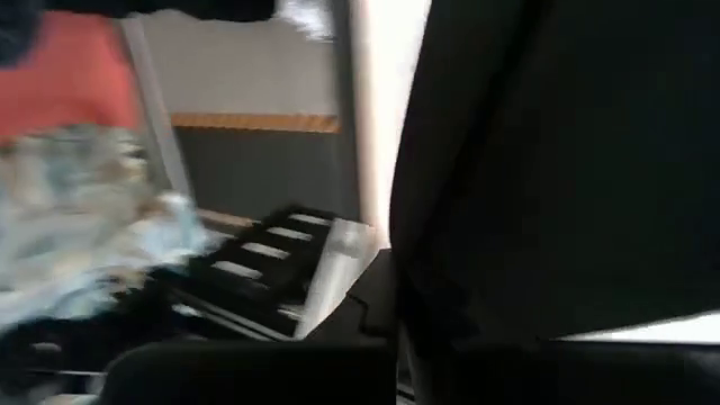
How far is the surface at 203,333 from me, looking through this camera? 0.357 m
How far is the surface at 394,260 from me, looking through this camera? 0.096 m
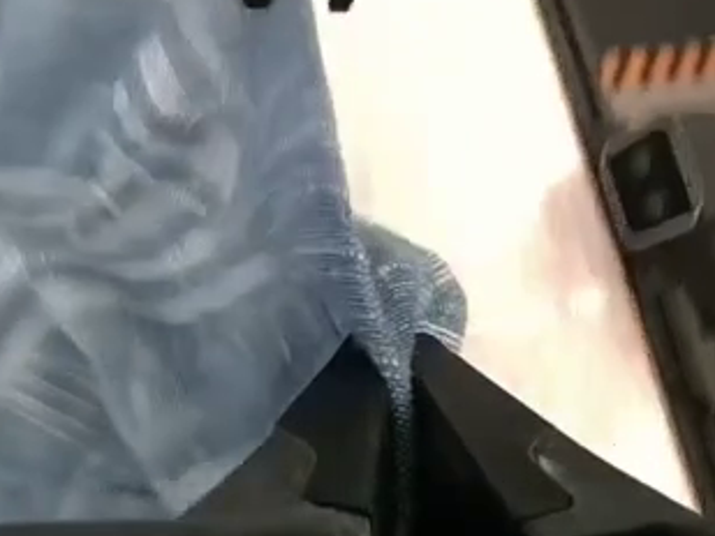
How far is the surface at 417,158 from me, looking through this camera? 0.300 m
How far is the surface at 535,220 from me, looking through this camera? 0.307 m
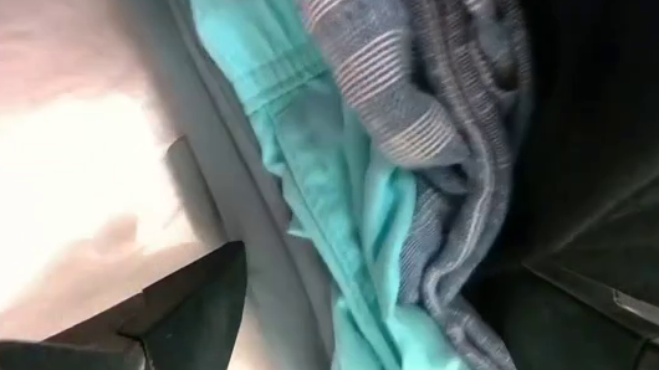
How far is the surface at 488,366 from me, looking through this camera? 0.089 m
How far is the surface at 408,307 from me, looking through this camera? 0.089 m
